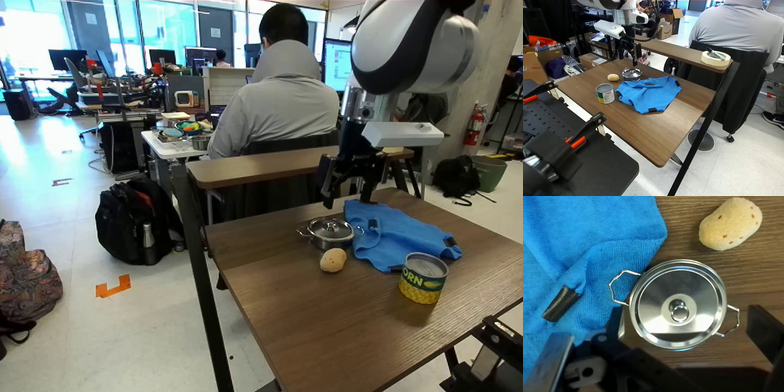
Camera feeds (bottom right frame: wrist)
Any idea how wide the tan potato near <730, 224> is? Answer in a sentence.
That'd be about 3.9 cm.
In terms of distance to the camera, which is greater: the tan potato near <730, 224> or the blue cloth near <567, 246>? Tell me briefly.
the blue cloth
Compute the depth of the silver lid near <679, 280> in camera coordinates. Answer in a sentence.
It's roughly 22.6 cm from the lens.
